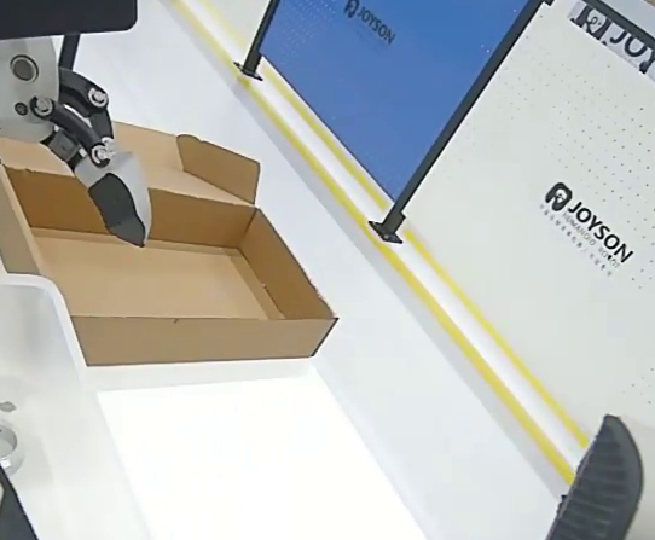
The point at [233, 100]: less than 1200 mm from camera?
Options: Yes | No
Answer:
No
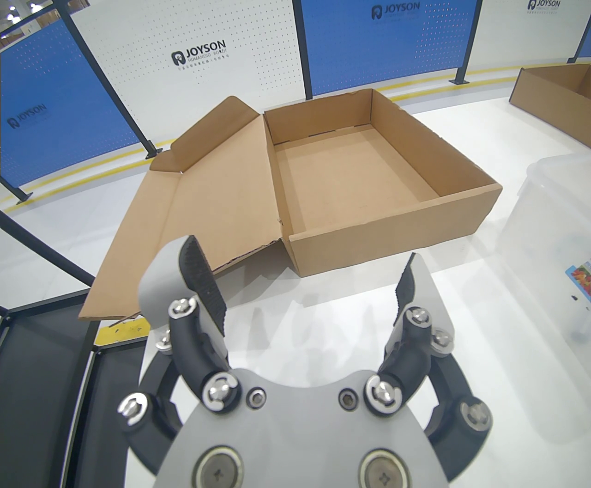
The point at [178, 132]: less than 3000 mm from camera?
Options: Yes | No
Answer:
Yes
